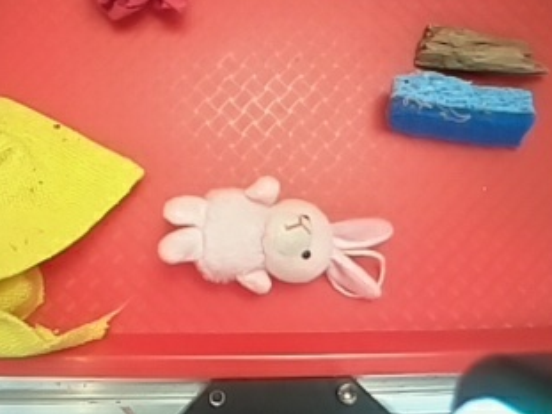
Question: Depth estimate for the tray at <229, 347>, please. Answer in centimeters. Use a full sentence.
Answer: The tray at <229, 347> sits 27.3 cm from the camera.

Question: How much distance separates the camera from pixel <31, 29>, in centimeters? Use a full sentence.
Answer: The depth of pixel <31, 29> is 29.1 cm.

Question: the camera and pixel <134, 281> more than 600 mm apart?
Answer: no

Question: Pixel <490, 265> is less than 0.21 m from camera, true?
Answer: no

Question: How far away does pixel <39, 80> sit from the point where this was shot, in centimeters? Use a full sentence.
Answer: The camera sees pixel <39, 80> at a depth of 28.8 cm.

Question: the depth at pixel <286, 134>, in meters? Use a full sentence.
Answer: The range from the camera to pixel <286, 134> is 0.297 m.

